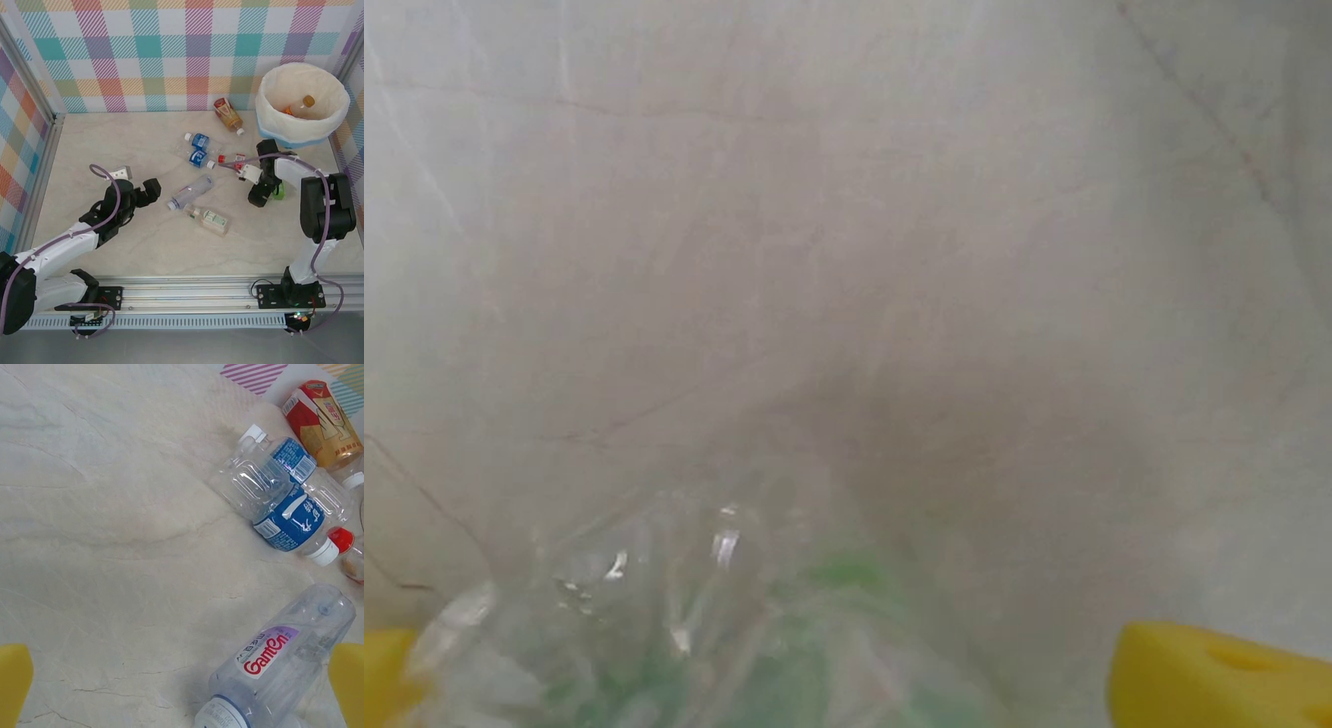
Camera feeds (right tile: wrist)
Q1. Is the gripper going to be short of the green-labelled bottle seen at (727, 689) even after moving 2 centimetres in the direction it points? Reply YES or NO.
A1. NO

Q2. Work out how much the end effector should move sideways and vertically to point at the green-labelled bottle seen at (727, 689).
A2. left: 0.5 centimetres, then down: 1.2 centimetres

